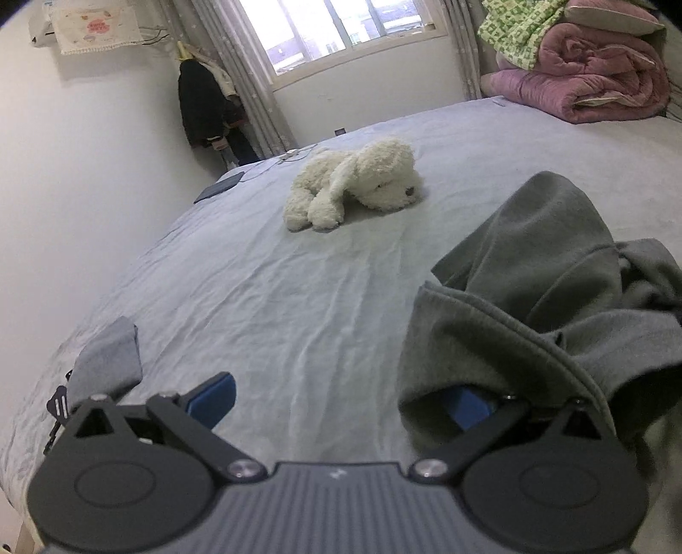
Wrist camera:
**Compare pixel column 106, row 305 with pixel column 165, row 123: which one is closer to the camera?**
Pixel column 106, row 305

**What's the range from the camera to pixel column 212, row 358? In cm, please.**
38.3 centimetres

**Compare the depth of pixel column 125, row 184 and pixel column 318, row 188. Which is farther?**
Pixel column 125, row 184

